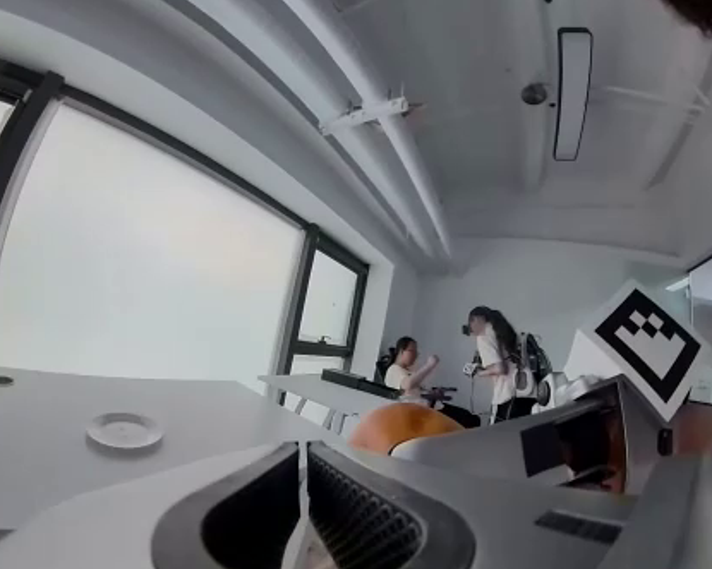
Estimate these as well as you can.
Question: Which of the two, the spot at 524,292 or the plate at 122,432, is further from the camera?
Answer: The spot at 524,292, by depth.

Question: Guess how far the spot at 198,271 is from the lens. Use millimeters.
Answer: It's roughly 1148 millimeters from the lens.

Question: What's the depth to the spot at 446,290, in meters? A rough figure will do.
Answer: The spot at 446,290 sits about 3.09 meters away.

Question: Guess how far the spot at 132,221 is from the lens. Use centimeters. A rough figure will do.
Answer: Approximately 85 centimeters.

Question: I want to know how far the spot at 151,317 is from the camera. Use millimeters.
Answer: About 937 millimeters from the camera.

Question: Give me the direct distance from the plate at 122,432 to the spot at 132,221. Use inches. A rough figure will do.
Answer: ~37 inches

